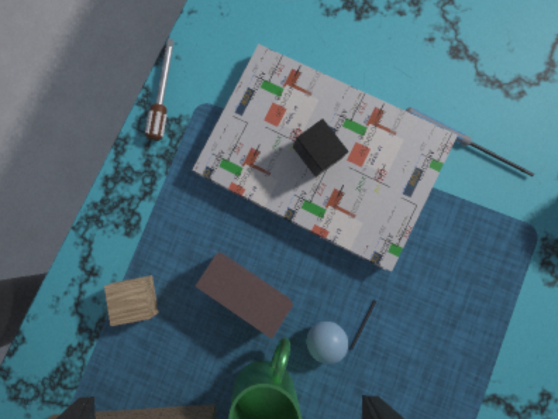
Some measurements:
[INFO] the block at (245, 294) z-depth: 47.8 cm.
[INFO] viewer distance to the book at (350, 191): 52.1 cm.
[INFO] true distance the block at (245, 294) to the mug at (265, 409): 14.1 cm.
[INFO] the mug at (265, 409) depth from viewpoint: 52.5 cm.
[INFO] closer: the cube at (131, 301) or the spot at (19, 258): The cube at (131, 301).
